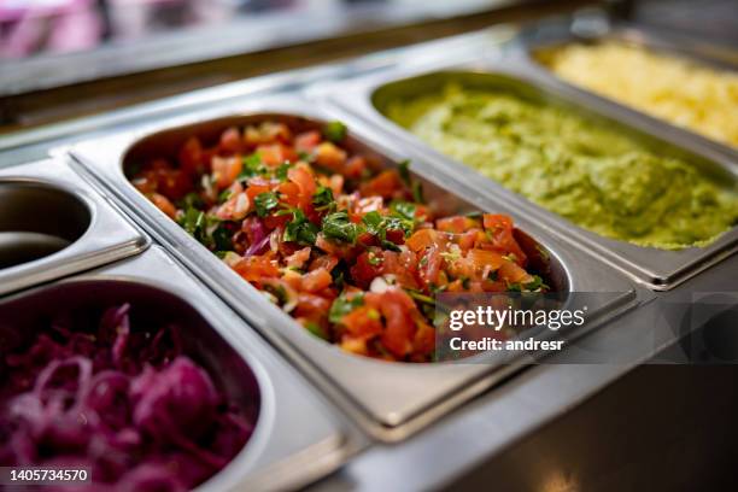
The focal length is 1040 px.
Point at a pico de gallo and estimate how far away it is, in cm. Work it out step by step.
Position in the image: (333, 233)
Endpoints: (148, 160), (543, 291)
Apparent span = sqrt((543 - 148)^2 + (291 - 160)^2) = 416 px
Real span: about 22.5 cm
Distance = focal length * real span / apparent span = 1040 * 22.5 / 416 = 56.2 cm
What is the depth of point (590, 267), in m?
0.542
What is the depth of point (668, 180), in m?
0.666
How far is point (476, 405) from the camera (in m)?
0.447
